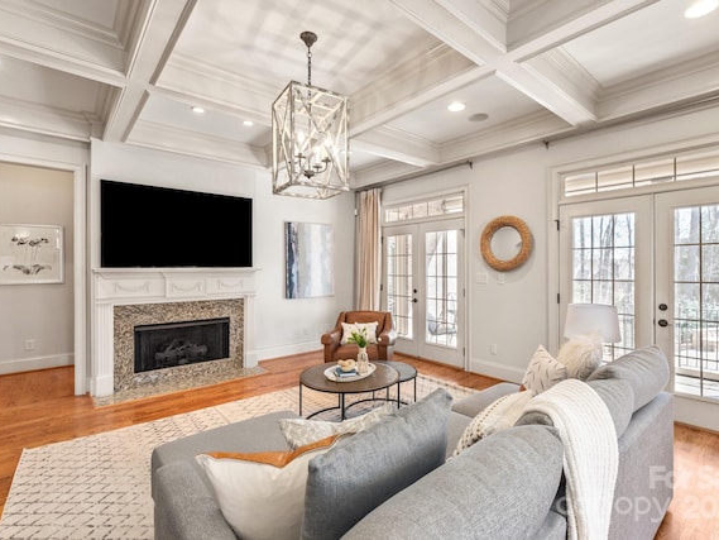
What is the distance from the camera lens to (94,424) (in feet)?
11.0

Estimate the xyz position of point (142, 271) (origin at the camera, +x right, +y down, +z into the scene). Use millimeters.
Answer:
(-2357, 13, 4269)

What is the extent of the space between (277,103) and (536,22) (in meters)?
1.58

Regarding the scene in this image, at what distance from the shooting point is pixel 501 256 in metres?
4.35

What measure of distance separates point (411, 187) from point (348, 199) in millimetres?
1265

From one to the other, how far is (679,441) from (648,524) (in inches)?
60.6

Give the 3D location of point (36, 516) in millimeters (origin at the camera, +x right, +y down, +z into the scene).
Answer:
(-1731, 1322, 2129)

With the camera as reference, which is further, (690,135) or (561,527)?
(690,135)

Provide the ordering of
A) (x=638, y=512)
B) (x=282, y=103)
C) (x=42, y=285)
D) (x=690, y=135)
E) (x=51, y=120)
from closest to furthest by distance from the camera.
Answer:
(x=638, y=512), (x=282, y=103), (x=690, y=135), (x=51, y=120), (x=42, y=285)

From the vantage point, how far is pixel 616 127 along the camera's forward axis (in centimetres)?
340

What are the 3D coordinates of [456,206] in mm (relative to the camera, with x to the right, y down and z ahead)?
(1268, -820, 4911)

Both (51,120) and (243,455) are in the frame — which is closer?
(243,455)

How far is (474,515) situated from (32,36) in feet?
10.7

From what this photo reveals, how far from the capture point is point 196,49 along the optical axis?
8.92 feet

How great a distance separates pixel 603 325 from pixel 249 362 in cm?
405

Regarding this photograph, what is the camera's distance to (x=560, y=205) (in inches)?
151

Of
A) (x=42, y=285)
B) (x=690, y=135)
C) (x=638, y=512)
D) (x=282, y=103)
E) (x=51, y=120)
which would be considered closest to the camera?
(x=638, y=512)

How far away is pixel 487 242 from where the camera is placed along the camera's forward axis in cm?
442

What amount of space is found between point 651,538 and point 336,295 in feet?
16.0

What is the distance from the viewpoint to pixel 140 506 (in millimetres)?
2181

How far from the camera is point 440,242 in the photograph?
16.9 ft

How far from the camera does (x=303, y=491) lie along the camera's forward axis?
1044 millimetres

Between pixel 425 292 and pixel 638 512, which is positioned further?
pixel 425 292
